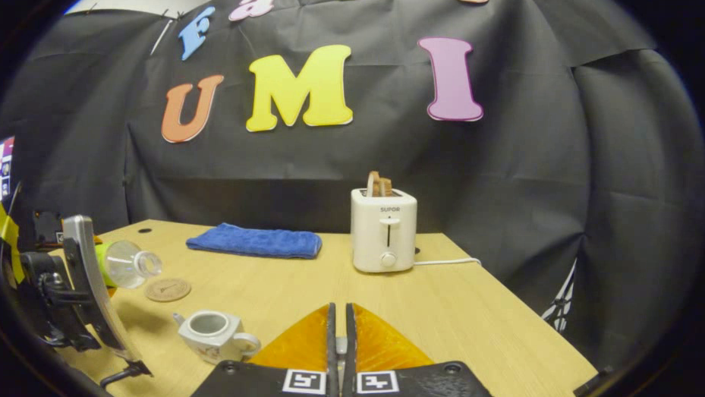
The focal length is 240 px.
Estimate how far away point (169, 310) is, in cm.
26.8
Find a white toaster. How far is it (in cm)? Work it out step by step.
Pixel: (382, 215)
Endpoints: (350, 230), (415, 231)
Apparent size = sqrt((415 - 350)^2 + (231 - 230)^2) = 65 px
True size: about 12.7 cm
Depth = focal length * true size / apparent size = 240 * 12.7 / 65 = 46.9 cm
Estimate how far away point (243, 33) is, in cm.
68.9
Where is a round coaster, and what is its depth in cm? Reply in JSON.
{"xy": [165, 289], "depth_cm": 31.8}
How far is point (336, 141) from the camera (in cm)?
67.6
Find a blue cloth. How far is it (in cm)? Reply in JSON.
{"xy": [280, 244], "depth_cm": 58.0}
